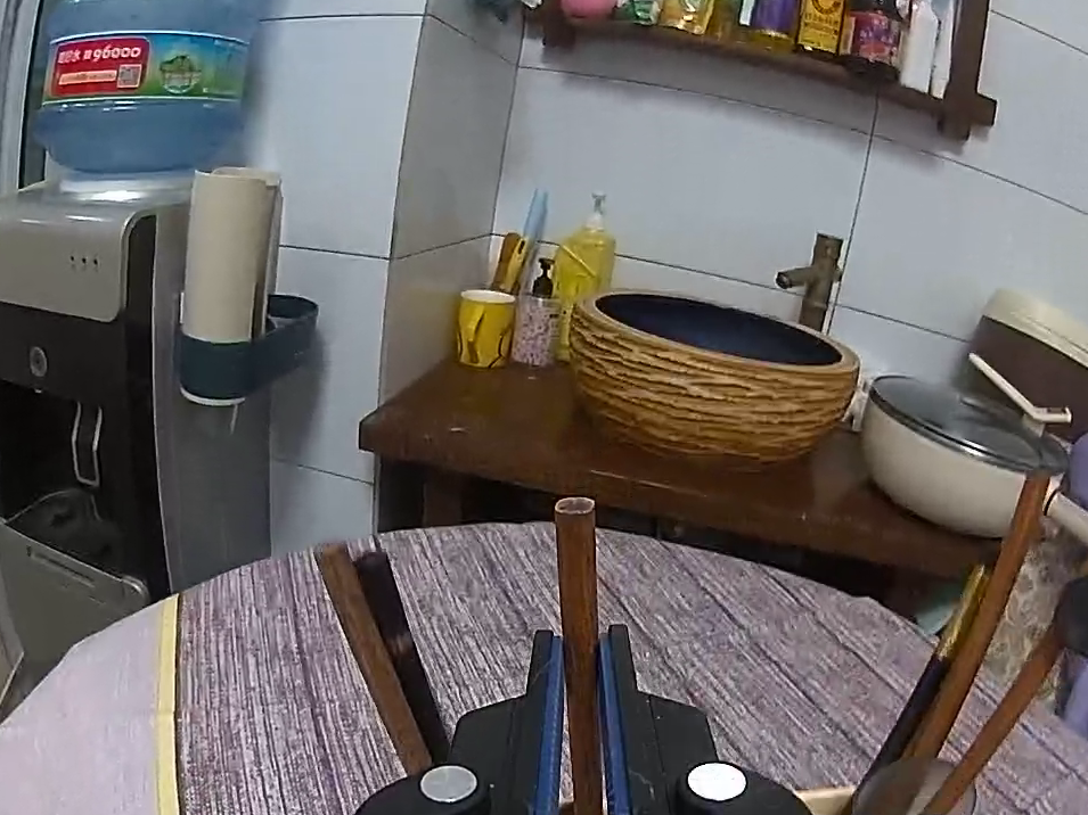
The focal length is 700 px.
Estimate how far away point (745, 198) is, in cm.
103.6
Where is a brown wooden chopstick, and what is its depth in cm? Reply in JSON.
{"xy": [1030, 509], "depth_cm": 16.8}
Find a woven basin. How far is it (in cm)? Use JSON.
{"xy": [681, 376], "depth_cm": 73.7}
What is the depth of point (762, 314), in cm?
101.7
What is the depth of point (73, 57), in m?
0.471
